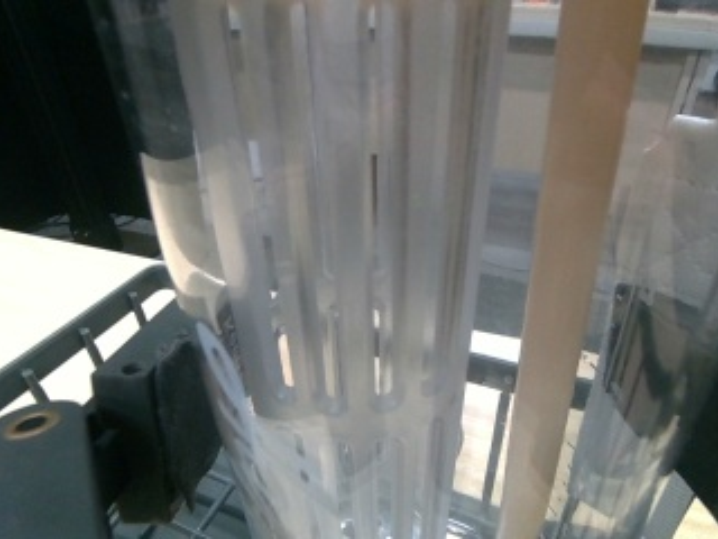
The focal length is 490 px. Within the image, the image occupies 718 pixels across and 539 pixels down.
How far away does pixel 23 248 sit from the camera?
0.41 m

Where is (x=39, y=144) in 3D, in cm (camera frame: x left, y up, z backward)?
(75.7, 29.6, -118.8)

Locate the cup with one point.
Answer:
(357,225)

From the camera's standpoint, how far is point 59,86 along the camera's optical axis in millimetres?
1136

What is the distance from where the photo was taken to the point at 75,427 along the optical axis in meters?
0.06

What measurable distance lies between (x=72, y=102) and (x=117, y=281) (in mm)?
1023

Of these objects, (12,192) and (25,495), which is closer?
(25,495)

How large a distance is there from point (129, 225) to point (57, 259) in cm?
112.2

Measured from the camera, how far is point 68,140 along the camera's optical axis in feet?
3.86

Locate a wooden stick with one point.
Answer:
[568, 259]

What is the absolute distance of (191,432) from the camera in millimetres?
77

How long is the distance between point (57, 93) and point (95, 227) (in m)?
0.33

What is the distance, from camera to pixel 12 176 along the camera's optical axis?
1153 mm

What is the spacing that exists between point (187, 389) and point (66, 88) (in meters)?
1.32

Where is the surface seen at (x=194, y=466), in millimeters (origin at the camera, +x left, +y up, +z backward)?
(26, -31, -78)

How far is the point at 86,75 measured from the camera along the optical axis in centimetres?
112.1

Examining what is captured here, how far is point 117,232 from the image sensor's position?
1363 mm

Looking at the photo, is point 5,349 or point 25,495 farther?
point 5,349
